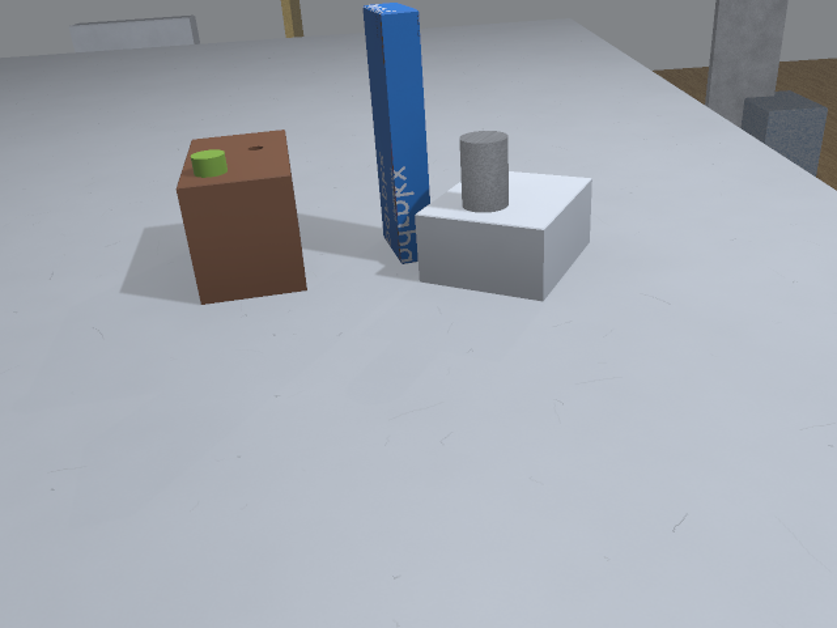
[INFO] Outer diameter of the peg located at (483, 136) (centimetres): 2.0
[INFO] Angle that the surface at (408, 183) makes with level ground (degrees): 90
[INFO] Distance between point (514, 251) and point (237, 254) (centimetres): 11.6
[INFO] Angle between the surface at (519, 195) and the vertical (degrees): 90
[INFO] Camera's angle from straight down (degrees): 63
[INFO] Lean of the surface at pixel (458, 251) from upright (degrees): 0
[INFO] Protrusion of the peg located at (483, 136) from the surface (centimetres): 2.9
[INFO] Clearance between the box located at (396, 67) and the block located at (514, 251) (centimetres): 0.5
